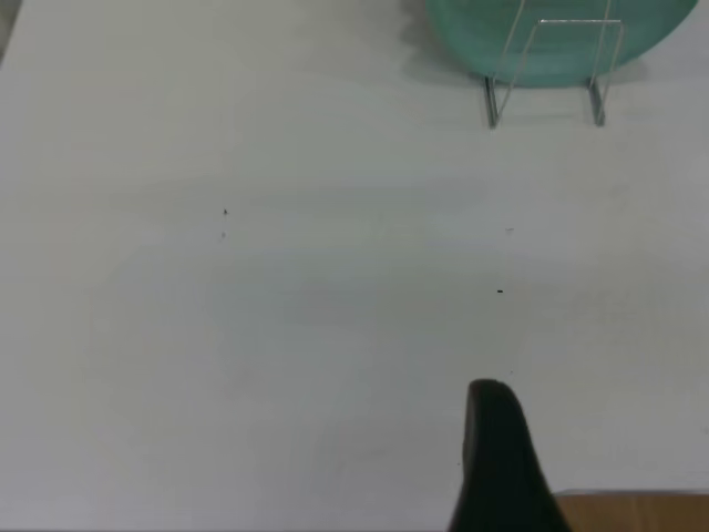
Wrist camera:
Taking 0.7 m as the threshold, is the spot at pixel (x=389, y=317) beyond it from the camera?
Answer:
No
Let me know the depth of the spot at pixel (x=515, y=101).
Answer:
0.546 m
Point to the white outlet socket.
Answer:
No white outlet socket visible
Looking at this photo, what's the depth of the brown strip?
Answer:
0.418 m
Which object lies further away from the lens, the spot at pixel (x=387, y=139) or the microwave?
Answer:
Microwave not visible
